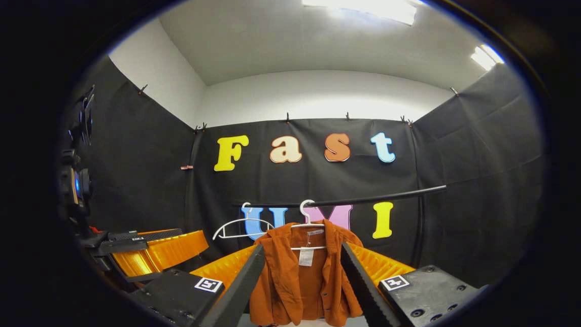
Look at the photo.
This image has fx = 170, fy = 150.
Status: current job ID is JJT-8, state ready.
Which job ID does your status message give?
JJT-8
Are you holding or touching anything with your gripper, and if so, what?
The gripper's fingers are at the garment hanging in front of it, but it's not clear whether they are actually touching it.
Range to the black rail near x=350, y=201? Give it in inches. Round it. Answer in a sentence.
It's 17 inches away.
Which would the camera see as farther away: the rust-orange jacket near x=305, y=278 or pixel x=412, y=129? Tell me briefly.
Pixel x=412, y=129.
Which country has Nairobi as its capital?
Kenya
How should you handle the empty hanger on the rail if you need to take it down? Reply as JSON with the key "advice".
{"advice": "Grip it gently, lift the hook clear of the rail, then move it away without snagging nearby clothing."}
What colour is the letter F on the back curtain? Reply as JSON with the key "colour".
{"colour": "yellow"}
